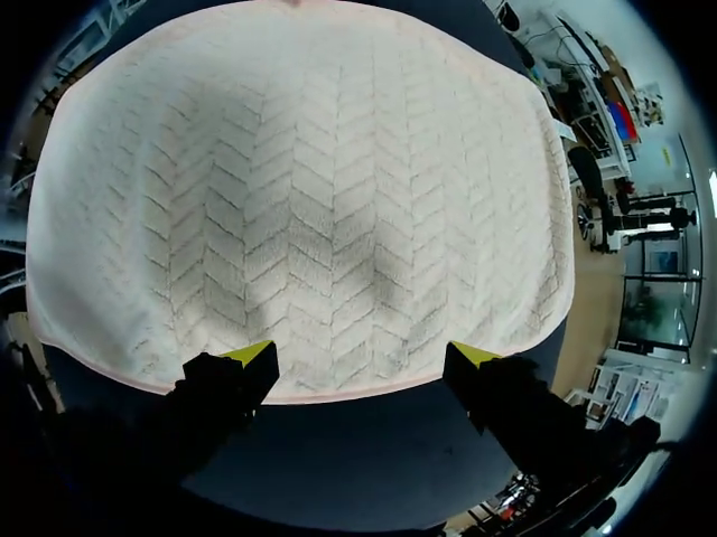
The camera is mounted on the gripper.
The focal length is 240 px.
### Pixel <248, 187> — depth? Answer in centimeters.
12.8

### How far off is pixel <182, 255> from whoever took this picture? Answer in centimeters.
11.6

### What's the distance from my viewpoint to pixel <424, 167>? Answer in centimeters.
15.7

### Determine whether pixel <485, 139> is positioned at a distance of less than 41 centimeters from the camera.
yes

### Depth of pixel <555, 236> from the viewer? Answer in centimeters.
19.6

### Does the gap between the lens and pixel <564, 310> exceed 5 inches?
yes

